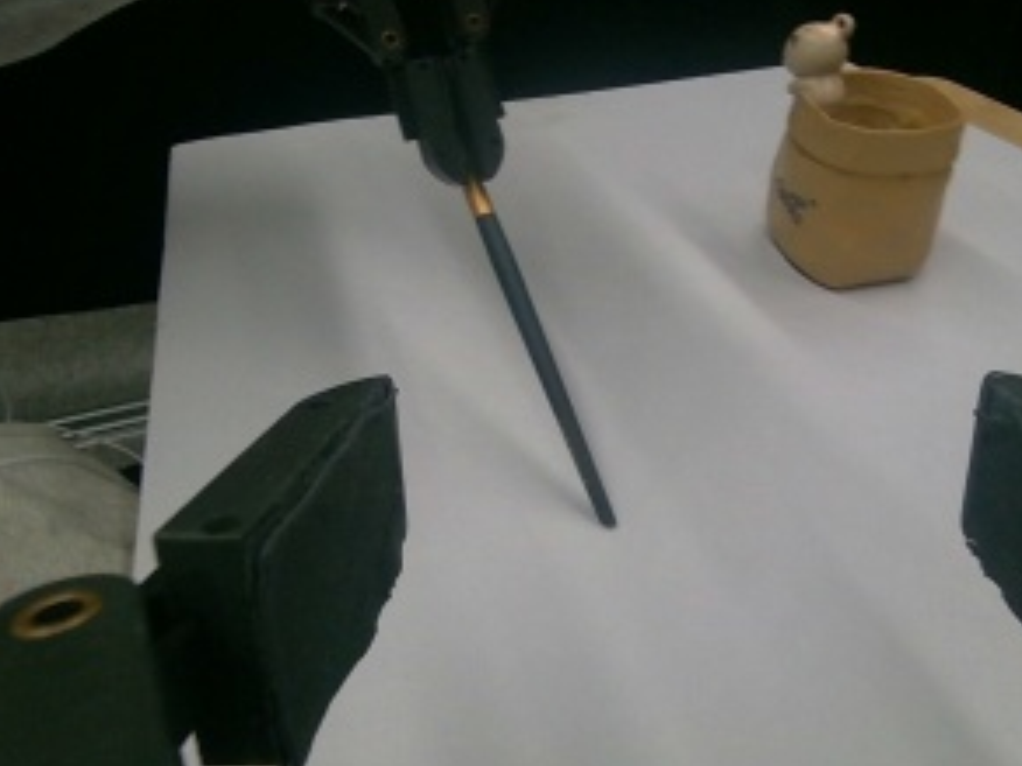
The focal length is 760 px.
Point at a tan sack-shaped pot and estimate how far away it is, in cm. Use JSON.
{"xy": [869, 148], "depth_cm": 30.6}
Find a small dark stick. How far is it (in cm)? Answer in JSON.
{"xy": [586, 463], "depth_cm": 24.4}
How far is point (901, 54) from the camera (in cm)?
128.2
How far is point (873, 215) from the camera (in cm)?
32.4
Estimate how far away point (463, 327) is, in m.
0.32
